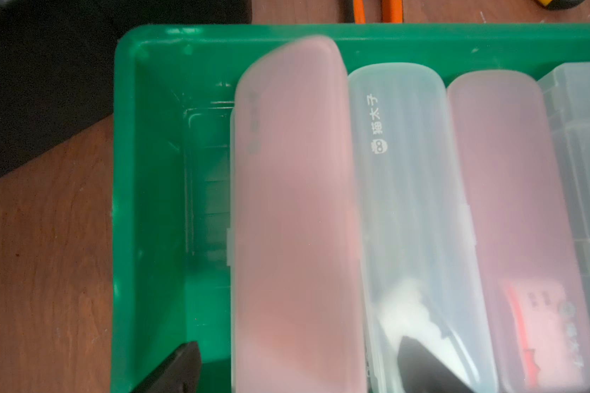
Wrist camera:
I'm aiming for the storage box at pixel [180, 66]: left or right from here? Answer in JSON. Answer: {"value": "left"}
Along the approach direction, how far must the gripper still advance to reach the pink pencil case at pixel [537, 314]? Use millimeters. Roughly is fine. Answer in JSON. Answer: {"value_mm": 47}
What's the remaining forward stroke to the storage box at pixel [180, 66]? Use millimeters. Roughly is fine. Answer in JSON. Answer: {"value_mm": 109}
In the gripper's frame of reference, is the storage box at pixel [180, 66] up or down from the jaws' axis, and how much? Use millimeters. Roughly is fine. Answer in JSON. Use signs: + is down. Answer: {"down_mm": -99}
